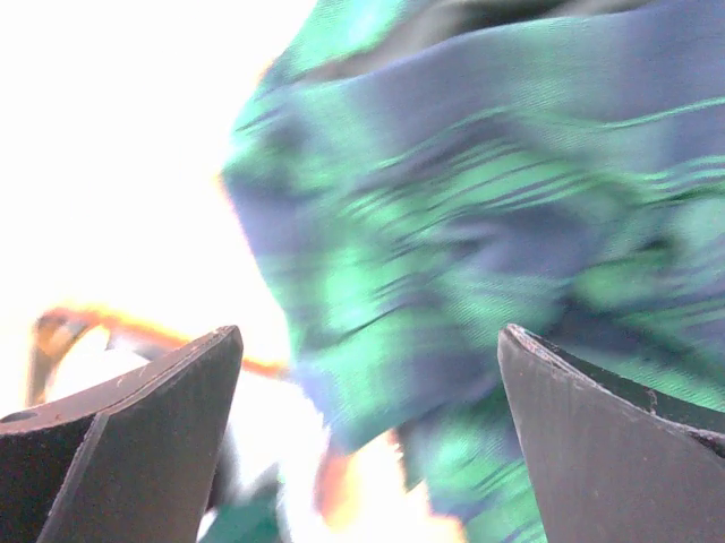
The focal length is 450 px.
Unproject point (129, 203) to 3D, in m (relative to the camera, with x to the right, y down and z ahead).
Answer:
(-0.229, -0.072, 0.418)

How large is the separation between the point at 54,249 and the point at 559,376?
0.517 meters

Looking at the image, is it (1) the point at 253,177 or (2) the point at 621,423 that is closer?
(2) the point at 621,423

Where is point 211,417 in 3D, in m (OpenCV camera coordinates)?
(-0.044, 0.038, 0.121)

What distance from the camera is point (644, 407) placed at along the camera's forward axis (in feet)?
0.256

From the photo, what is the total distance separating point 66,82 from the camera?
437 millimetres

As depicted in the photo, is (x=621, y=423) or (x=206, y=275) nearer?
(x=621, y=423)

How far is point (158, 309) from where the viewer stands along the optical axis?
1.352 feet

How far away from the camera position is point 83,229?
17.42 inches

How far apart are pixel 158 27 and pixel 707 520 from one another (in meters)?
0.485

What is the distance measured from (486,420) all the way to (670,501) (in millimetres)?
140

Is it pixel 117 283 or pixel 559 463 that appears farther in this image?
pixel 117 283

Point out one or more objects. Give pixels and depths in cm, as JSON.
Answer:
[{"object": "green-and-blue plaid skirt", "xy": [476, 226], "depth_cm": 18.2}]

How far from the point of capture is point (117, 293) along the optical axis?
1.405 feet

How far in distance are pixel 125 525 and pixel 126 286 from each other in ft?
1.296

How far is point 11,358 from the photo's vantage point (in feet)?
1.585

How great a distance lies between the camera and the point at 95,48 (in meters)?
0.422

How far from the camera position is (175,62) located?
390mm
